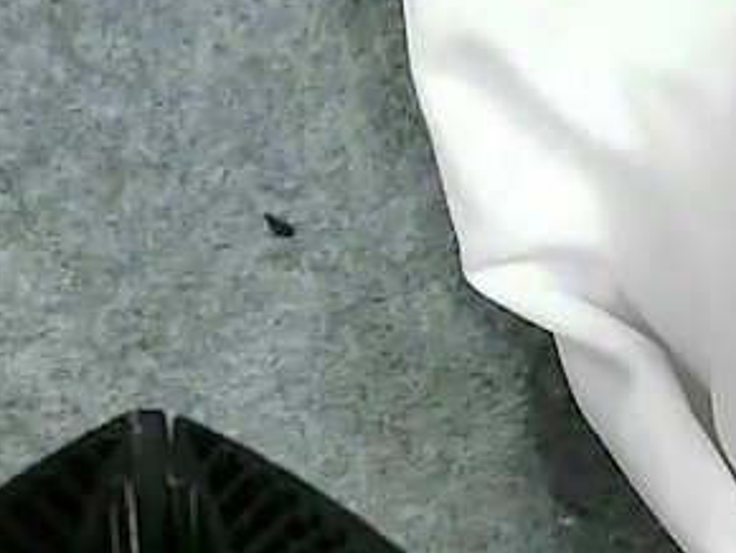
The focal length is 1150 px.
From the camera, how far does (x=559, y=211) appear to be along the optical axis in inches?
8.17

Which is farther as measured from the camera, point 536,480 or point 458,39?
point 536,480

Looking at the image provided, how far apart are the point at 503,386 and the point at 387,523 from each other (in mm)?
38

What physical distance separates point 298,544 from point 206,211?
11.4cm

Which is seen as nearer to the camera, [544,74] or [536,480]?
[544,74]

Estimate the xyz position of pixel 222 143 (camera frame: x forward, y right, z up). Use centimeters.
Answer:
(21.0, -2.7, 2.4)

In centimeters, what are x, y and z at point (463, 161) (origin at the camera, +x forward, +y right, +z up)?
(20.5, 1.6, 2.0)

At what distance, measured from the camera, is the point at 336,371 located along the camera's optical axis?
0.230 meters

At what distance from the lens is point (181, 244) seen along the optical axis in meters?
0.215

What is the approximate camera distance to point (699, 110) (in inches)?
7.47

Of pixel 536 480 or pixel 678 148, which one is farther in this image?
pixel 536 480

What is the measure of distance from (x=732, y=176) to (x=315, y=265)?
0.075m

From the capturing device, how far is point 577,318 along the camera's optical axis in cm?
21.8

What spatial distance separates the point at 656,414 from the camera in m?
0.217

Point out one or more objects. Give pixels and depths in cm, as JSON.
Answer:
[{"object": "rumpled white shirt", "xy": [701, 120], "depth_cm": 19.0}]

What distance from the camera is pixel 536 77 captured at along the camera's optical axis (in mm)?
194

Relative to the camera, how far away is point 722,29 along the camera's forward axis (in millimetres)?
183

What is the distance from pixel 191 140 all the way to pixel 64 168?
0.024 m
